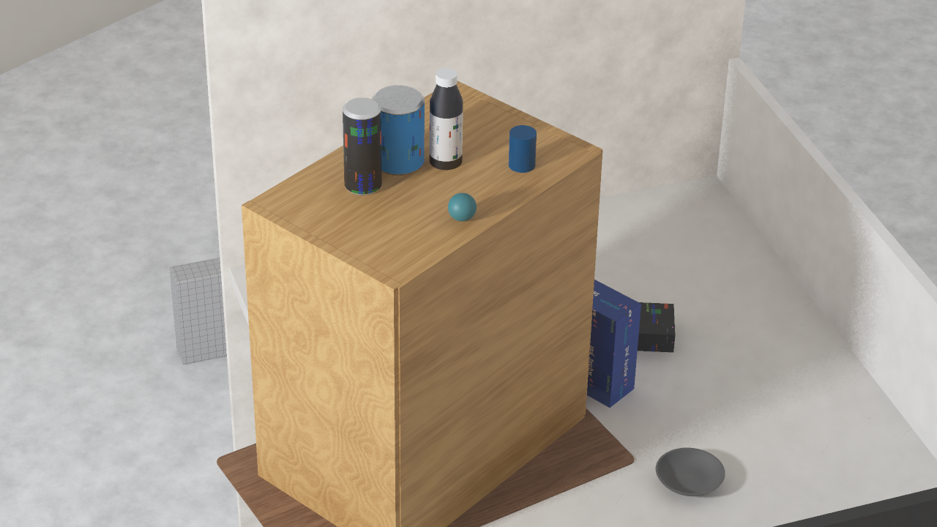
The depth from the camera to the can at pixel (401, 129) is 2.88 metres.
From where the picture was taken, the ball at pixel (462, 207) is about 2.81 metres away.
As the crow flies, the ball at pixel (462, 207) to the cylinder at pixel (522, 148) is 0.16 metres.
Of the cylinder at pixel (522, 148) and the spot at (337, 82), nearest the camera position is the cylinder at pixel (522, 148).
